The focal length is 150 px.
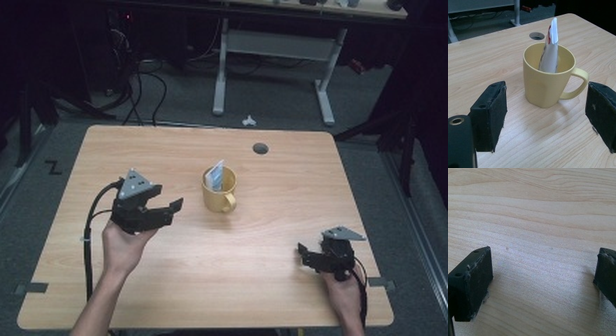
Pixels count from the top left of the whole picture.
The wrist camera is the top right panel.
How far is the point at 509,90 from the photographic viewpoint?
0.326 meters

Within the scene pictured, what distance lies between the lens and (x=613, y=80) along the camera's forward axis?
0.374 metres

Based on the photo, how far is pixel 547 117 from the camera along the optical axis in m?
0.289

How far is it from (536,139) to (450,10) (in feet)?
5.242

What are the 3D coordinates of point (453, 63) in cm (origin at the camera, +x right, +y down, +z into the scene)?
(-19.4, -5.1, 37.2)

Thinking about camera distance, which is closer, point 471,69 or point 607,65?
point 471,69

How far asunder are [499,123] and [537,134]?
0.192 meters

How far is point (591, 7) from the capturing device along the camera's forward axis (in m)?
1.029

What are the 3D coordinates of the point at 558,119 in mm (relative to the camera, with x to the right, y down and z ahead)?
(50, 67, 288)

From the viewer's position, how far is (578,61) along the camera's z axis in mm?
416

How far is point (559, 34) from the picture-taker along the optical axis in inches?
19.96

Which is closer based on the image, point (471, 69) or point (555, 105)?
point (555, 105)

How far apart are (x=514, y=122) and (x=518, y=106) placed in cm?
3.7

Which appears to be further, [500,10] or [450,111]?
[500,10]

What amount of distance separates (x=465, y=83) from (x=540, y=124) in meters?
0.183

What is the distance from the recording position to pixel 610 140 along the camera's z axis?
76 millimetres

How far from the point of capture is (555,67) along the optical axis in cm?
22.2
